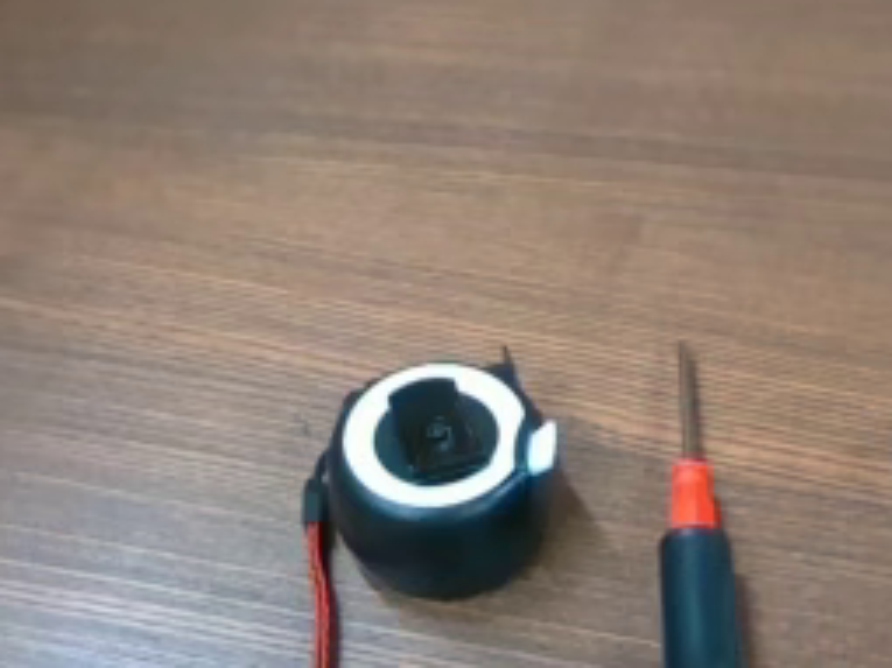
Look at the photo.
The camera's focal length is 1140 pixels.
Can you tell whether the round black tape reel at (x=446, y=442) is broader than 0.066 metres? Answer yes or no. No.
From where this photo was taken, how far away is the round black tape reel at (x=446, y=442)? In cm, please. Roughly 27.2 centimetres.
